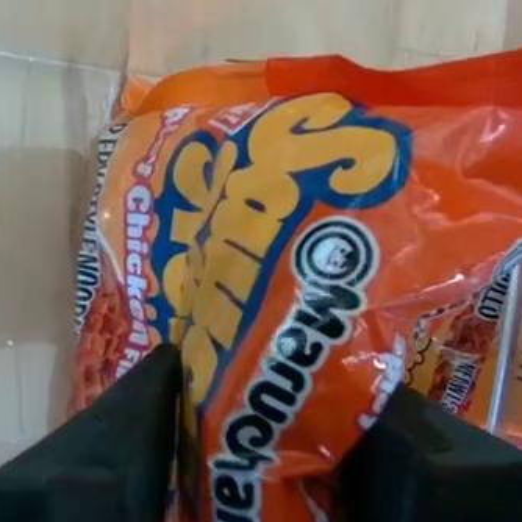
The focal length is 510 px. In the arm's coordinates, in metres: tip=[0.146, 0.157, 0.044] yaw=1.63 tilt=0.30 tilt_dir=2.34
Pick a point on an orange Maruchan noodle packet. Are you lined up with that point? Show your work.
Orange Maruchan noodle packet: at (319, 268)
Going straight down, the gripper lands at: (237, 368)
Offset right in the picture ≈ -0.001 m
Offset up in the picture ≈ 0.027 m
Picture right, in the arm's axes = (cos(yaw), sin(yaw)) = (cos(1.63), sin(1.63)) = (-0.059, 0.998)
Picture up, in the arm's axes = (-sin(yaw), cos(yaw)) = (-0.998, -0.059)
Move = offset right × picture right + offset up × picture up = -0.001 × (-0.059, 0.998) + 0.027 × (-0.998, -0.059) = (-0.027, -0.003) m
Target = tip + move = (0.146, 0.157) + (-0.027, -0.003) = (0.119, 0.154) m
Distance to move = √((-0.027)² + (-0.003)²) = 0.027 m
Lined up (within 0.02 m)? 0.027 ≥ 0.02, so no
